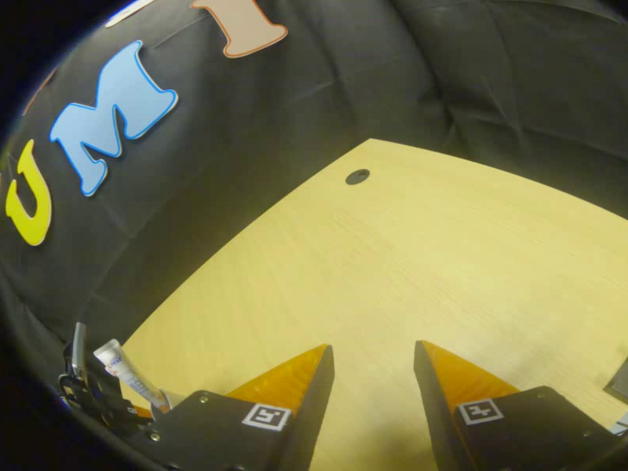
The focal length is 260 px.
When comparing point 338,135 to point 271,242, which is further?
point 338,135

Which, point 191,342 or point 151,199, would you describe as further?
point 151,199

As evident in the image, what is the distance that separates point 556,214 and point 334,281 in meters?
0.311

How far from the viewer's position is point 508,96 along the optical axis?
347 mm

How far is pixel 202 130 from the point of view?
0.486 metres

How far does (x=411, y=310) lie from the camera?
245 mm

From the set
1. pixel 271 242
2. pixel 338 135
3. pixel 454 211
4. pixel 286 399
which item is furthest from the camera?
pixel 338 135

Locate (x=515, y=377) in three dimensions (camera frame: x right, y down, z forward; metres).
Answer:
(0.162, 0.133, 0.134)

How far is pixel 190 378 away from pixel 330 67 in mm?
782

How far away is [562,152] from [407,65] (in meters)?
0.442

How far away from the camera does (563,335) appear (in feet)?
0.423

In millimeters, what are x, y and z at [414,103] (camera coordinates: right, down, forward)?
(246, -413, 576)

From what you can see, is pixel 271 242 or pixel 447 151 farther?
pixel 447 151

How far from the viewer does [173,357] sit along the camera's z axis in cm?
38.0

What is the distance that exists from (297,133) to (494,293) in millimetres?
565

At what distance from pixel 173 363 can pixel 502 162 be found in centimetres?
89.3

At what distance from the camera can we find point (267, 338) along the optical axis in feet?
1.021

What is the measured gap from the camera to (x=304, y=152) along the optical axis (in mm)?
624

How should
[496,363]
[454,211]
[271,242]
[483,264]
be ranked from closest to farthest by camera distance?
[496,363]
[483,264]
[454,211]
[271,242]

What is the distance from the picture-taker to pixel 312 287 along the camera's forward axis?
0.346 m

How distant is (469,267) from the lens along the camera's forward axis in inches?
9.62

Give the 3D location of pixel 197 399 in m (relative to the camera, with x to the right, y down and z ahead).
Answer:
(-0.048, 0.066, 0.070)

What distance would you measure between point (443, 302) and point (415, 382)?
0.322ft
